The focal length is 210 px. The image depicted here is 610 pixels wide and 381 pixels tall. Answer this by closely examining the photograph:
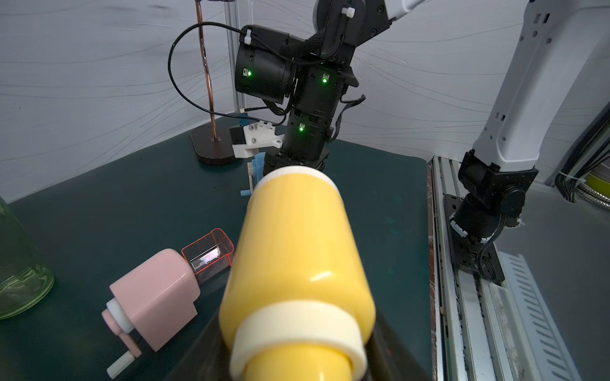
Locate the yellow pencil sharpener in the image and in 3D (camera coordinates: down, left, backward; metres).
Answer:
[297,247], at (0.018, 0.001, -0.066)

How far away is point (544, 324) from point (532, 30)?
34.7cm

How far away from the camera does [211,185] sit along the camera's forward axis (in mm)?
468

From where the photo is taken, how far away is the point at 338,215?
9.0cm

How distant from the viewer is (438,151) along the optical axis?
2.122ft

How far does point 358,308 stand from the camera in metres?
0.063

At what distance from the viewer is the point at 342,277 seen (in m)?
0.062

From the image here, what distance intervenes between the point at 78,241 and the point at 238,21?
0.739 meters

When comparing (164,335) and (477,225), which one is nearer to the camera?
(164,335)

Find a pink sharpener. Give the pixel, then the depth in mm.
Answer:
(154, 297), 205 mm

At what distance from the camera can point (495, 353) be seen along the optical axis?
258 millimetres

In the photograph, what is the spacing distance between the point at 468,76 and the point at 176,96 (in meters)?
0.800

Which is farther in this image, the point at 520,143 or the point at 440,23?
the point at 440,23

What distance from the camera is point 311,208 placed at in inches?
3.30

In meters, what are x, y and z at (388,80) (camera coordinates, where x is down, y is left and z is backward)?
(-0.280, -0.250, -0.617)

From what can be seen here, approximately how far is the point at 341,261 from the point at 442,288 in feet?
1.162

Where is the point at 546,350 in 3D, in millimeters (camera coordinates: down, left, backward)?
(189, -296, -258)

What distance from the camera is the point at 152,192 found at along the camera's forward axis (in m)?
0.435

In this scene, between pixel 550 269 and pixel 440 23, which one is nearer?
pixel 550 269
